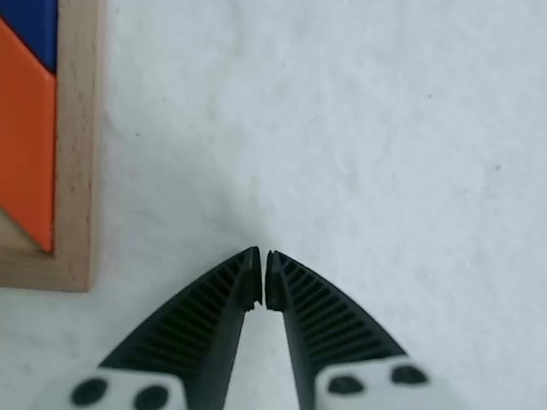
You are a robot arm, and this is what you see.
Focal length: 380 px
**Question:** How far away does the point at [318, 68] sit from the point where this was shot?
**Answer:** Somewhere near 122 millimeters.

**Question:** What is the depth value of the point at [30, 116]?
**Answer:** Its depth is about 105 millimeters.

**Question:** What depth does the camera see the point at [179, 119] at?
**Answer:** It's about 120 millimeters away.

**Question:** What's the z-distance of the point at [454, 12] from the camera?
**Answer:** About 124 millimeters from the camera.

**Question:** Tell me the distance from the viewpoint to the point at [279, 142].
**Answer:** I'd say 125 millimeters.

